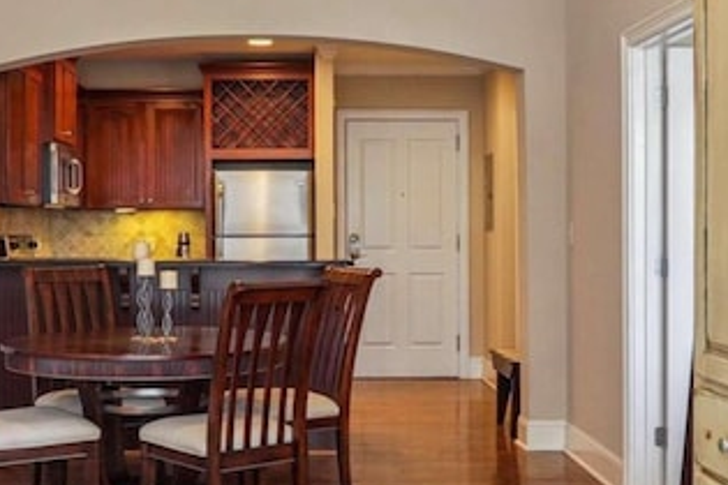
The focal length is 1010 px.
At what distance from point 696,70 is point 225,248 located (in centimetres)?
602

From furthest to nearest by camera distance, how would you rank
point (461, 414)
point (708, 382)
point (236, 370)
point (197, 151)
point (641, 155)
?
1. point (197, 151)
2. point (461, 414)
3. point (641, 155)
4. point (236, 370)
5. point (708, 382)

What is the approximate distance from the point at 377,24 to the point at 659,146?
174cm

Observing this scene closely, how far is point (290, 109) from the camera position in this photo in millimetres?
7916

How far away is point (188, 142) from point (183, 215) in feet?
2.10

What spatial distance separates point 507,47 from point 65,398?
9.64ft

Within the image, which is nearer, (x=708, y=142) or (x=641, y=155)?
(x=708, y=142)

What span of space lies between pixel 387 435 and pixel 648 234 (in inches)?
88.4

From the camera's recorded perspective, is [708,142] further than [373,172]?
No

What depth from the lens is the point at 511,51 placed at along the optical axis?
18.0ft

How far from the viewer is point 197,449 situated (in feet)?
11.8

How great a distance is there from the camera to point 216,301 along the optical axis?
5381mm

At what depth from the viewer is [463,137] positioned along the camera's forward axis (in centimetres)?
876

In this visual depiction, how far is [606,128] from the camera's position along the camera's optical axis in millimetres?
4790

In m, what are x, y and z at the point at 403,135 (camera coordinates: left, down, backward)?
(-0.33, -0.92, -8.73)

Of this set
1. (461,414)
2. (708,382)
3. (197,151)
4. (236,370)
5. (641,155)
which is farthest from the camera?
(197,151)

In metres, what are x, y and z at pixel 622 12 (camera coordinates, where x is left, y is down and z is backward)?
(-1.14, -1.02, -4.55)

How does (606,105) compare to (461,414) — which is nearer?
(606,105)

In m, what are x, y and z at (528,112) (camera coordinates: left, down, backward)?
(-0.88, -0.70, -5.51)

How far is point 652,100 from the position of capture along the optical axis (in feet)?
14.5

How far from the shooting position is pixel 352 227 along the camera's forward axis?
865cm

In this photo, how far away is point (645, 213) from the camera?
4.43 m

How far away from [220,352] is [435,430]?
2.97 metres
